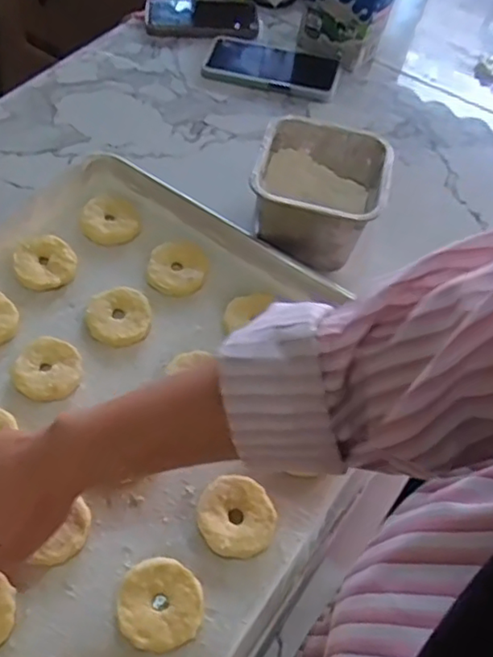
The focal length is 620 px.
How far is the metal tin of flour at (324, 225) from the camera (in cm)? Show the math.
Edge pixels: (359, 130), (310, 267)
Real span ~ 14.0 cm
Apparent span = sqrt((359 - 310)**2 + (267 - 130)**2) = 145 px
Depth = focal length * real span / apparent span = 620 * 14.0 / 145 = 59.9 cm
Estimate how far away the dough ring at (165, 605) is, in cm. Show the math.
Edge pixels: (160, 557), (160, 652)
Real span ~ 6.6 cm
Apparent span = 652 - 557 = 95 px
Depth = focal length * real span / apparent span = 620 * 6.6 / 95 = 43.1 cm
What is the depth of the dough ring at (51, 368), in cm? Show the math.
Edge pixels: (11, 369), (82, 369)
Real span ~ 6.1 cm
Apparent span = 82 - 11 = 71 px
Depth = focal length * real span / apparent span = 620 * 6.1 / 71 = 53.3 cm
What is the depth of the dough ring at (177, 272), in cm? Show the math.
Edge pixels: (146, 268), (208, 268)
Real span ~ 5.9 cm
Apparent span = 208 - 146 = 62 px
Depth = focal length * real span / apparent span = 620 * 5.9 / 62 = 59.0 cm
